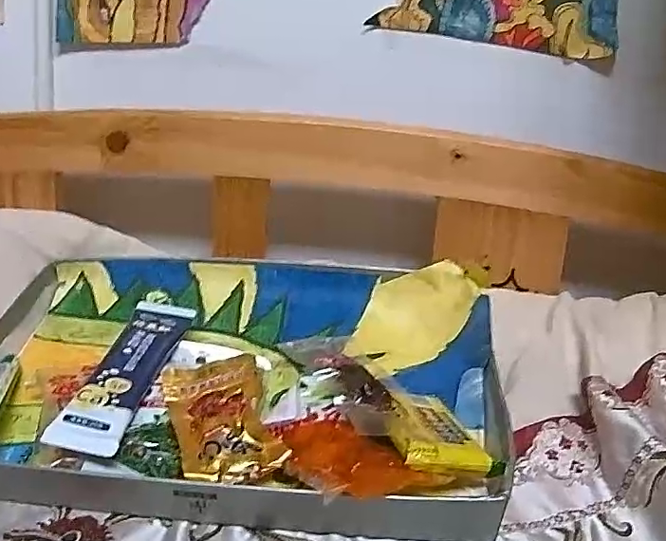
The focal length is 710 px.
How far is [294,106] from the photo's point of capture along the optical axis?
2.111 ft

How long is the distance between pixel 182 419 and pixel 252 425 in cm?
4.4

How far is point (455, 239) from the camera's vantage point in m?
0.602

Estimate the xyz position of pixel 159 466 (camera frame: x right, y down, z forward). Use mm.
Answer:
(-98, 111, 385)

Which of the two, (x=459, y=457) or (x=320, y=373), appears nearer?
(x=459, y=457)

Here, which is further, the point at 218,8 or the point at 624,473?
the point at 218,8

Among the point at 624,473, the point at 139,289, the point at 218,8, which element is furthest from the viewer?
the point at 218,8

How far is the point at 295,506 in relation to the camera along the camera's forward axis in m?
0.352

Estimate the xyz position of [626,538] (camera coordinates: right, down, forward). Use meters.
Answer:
(0.170, 0.136, 0.353)

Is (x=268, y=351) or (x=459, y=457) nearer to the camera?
(x=459, y=457)

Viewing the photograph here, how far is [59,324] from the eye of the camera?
1.774 feet

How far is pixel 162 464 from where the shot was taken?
1.267ft

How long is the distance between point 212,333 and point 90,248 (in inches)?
5.69

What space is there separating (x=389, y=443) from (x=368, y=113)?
35.1cm

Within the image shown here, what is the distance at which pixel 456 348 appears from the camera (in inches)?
19.95

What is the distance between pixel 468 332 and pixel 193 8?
375 mm

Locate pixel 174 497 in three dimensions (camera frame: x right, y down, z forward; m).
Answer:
(-0.083, 0.120, 0.356)

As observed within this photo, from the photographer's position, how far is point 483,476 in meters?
0.373

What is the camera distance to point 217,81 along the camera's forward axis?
2.088 feet

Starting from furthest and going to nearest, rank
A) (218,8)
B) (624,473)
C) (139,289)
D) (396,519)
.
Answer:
1. (218,8)
2. (139,289)
3. (624,473)
4. (396,519)

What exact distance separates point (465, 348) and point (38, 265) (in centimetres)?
35.1

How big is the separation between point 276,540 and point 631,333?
1.039 feet

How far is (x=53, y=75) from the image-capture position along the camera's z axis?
0.631 metres
